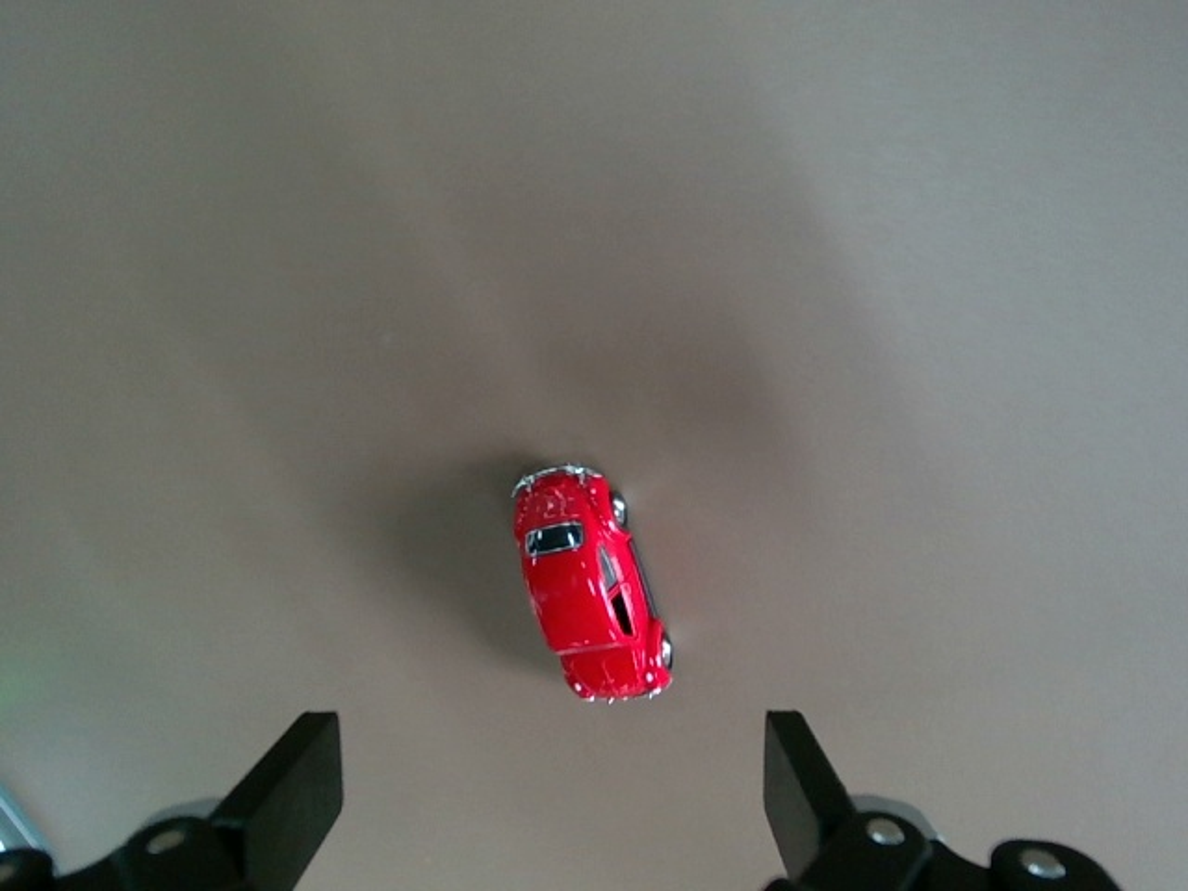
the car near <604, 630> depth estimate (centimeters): 27
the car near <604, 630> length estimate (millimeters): 94
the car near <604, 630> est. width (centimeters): 5
